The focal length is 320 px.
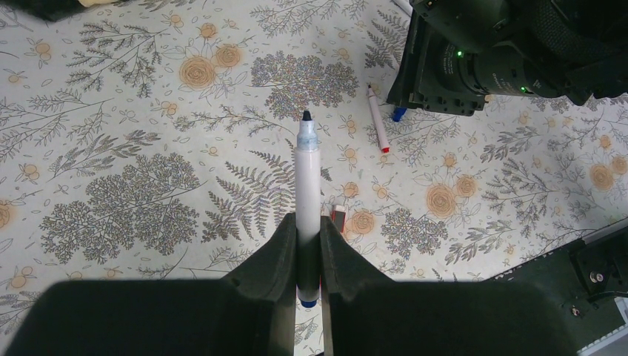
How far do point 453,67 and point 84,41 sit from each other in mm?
380

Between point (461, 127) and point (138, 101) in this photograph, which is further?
point (461, 127)

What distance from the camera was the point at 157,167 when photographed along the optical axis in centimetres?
33.4

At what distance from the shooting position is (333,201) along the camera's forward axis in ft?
1.20

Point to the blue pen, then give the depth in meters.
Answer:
(307,174), 0.109 meters

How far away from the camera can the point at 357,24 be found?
1.357 ft

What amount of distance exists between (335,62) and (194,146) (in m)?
0.20

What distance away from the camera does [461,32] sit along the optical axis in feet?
0.65

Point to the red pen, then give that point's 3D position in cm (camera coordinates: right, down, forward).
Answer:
[378,127], at (7.6, -6.5, 38.6)

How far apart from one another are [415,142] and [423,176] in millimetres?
44

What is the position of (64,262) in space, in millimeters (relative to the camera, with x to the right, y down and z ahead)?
(-241, 78, 302)

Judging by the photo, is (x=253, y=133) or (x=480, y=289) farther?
(x=253, y=133)

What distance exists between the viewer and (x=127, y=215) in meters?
0.32

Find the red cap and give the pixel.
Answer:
[338,216]

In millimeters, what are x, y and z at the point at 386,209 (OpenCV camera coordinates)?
(84, 33, 376)

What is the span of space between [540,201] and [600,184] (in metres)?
0.11

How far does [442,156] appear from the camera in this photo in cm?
40.3

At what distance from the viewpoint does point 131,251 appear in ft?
1.03

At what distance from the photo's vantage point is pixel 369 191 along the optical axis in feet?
1.23

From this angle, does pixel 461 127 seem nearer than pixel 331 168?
No
